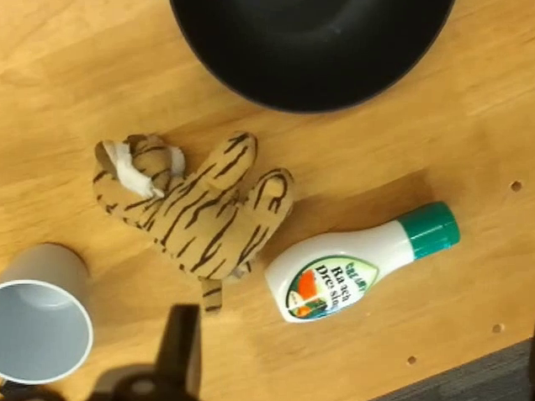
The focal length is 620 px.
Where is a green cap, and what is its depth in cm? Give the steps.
Position in the image: (431, 229)
Edges: (408, 239), (454, 218)
Span in pixels = √((454 - 408)² + (239 - 218)²) = 51 px
Physical span ≈ 3.6 cm
Distance from the camera = focal length × physical span / span in pixels = 620 × 3.6 / 51 = 43.8 cm
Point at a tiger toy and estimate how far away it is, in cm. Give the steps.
Position in the image: (210, 224)
Edges: (140, 134), (257, 252)
Span in pixels = √((257 - 140)² + (252 - 134)²) = 166 px
Physical span ≈ 11.3 cm
Distance from the camera = focal length × physical span / span in pixels = 620 × 11.3 / 166 = 42.2 cm
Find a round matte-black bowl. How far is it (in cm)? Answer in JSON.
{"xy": [311, 27], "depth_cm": 41.4}
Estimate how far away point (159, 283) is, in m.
0.487
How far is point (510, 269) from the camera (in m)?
0.521
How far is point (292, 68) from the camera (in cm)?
40.9
